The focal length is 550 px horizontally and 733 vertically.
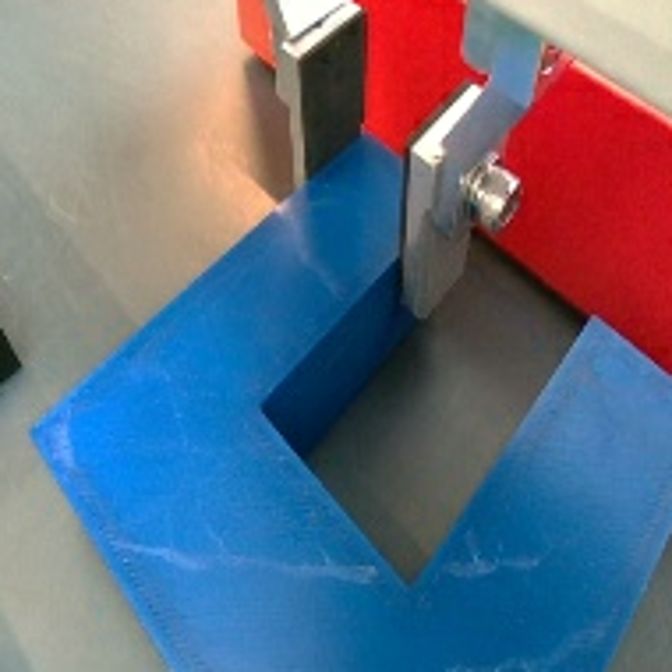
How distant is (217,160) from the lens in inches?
7.63

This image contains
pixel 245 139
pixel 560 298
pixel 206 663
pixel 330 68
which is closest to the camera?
pixel 206 663

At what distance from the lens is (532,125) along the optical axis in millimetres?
143

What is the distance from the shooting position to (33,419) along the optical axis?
0.146m

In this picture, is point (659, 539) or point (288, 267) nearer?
point (659, 539)

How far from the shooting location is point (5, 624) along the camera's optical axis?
12.1cm

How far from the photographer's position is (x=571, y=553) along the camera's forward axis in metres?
0.103

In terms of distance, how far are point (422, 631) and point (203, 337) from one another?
0.220 feet

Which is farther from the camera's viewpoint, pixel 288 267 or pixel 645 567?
pixel 288 267

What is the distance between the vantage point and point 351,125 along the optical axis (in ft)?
0.516

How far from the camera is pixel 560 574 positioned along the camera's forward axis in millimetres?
101

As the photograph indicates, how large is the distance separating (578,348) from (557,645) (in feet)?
0.171

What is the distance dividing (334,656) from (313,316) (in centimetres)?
5.8

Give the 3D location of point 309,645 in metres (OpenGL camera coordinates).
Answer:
(-0.005, -0.040, -0.095)

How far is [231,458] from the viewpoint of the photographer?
0.112 meters

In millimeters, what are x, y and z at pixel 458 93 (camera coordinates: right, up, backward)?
(27, 40, -122)

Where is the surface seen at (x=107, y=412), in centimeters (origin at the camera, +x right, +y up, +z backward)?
(-4.9, -1.2, -11.9)

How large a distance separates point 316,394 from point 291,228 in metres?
0.033

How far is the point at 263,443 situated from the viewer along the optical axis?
0.114 meters

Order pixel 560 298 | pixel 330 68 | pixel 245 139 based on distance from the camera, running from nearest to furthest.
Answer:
pixel 330 68
pixel 560 298
pixel 245 139

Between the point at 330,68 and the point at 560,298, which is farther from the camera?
the point at 560,298

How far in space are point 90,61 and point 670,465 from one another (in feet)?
0.738

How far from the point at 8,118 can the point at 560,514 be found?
21.0cm
